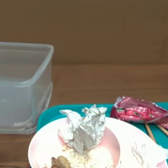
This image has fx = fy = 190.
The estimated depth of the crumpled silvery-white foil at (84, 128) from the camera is 0.251 m.
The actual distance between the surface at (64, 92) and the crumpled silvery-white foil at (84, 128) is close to 0.222 m.
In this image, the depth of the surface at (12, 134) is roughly 0.333 m.
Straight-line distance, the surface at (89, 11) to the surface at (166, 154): 0.424 m.
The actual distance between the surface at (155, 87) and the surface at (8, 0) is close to 0.449 m.
